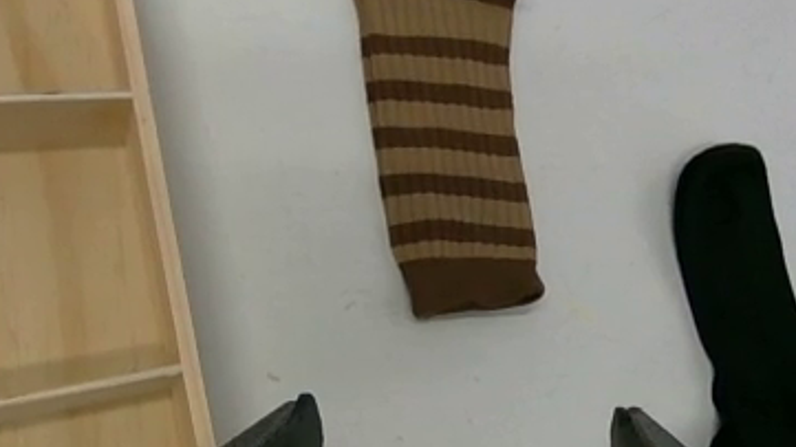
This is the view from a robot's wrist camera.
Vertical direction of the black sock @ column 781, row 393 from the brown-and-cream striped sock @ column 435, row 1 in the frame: down
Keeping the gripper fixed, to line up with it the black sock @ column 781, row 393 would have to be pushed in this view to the left.
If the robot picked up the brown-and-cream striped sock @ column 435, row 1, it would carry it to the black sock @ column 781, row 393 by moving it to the right in the frame.
